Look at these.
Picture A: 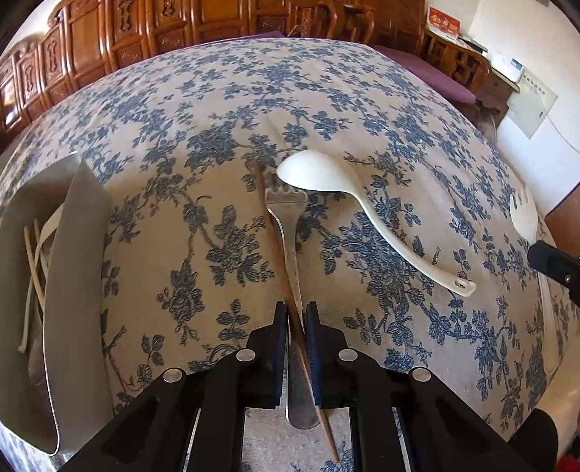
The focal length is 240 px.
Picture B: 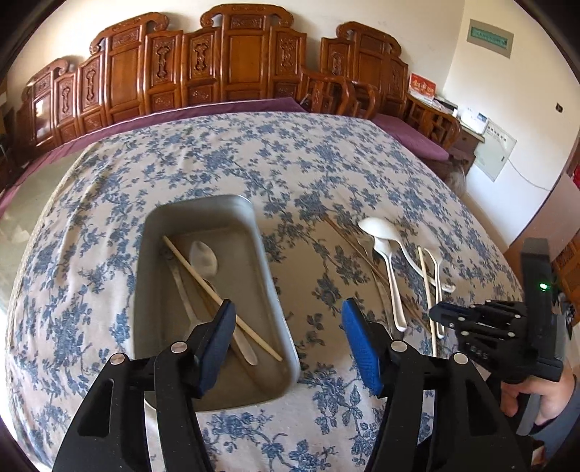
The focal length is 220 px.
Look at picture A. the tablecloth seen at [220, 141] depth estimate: 20.3 centimetres
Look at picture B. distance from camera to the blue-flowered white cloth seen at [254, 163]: 38.7 centimetres
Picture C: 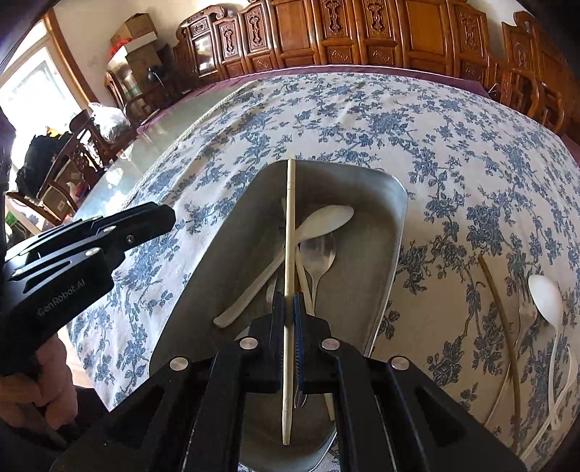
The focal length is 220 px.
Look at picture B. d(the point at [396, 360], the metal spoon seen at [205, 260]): 21.1 centimetres
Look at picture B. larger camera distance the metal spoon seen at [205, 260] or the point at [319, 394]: the metal spoon seen at [205, 260]
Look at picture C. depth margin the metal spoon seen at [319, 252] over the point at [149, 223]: 6.3 centimetres
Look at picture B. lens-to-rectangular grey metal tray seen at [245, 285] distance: 23.3 centimetres
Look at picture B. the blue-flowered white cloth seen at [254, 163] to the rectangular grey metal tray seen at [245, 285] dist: 24.8 centimetres
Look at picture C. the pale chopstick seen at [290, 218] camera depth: 14.3 centimetres
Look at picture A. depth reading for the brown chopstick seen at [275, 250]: 14.9 centimetres
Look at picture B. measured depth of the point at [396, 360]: 6.9 centimetres
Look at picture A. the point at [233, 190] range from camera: 17.4 centimetres
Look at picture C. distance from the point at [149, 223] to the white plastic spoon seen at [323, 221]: 13.2 centimetres
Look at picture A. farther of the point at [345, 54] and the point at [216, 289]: the point at [345, 54]
